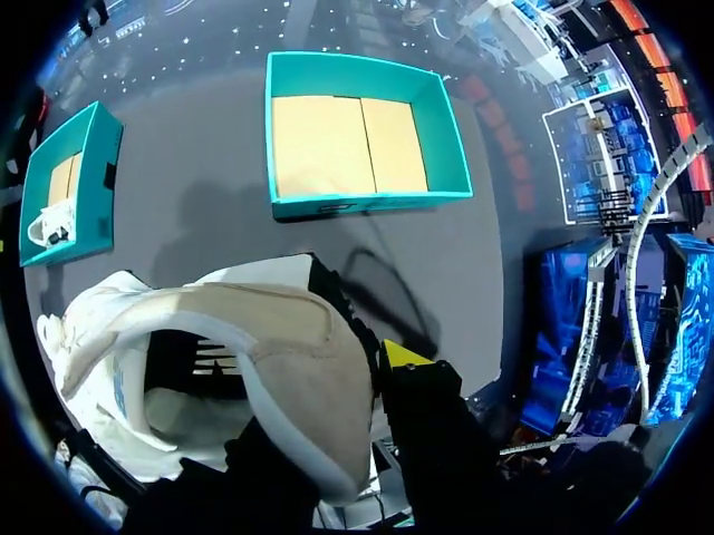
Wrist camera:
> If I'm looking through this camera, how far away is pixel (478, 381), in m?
0.633
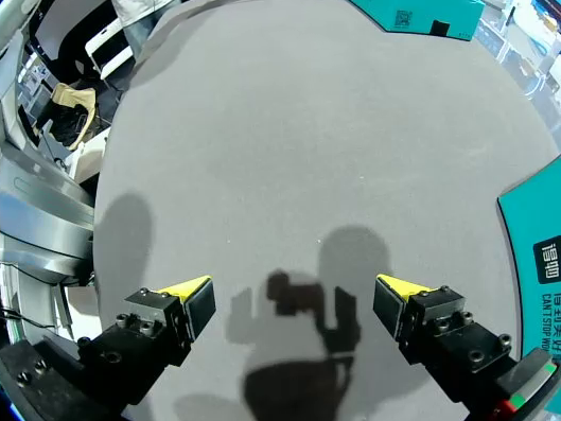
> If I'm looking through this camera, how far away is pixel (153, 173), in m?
0.291
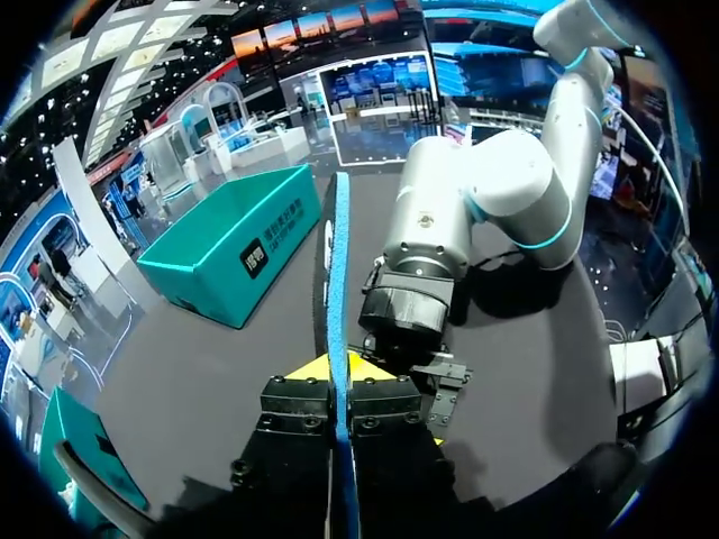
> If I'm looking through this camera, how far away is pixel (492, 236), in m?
0.413
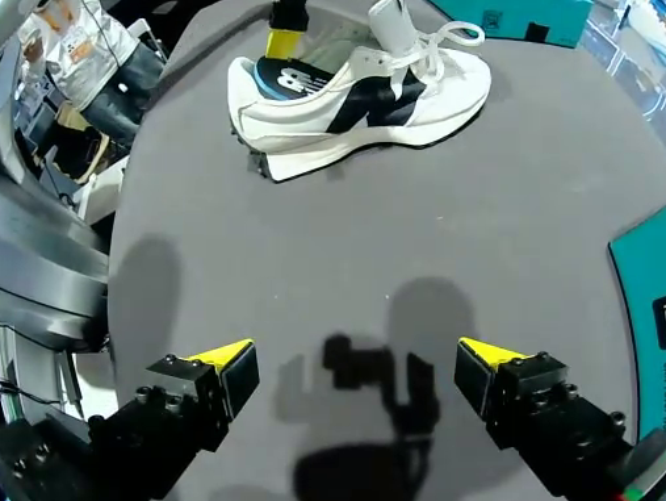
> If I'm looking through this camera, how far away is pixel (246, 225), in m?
0.275
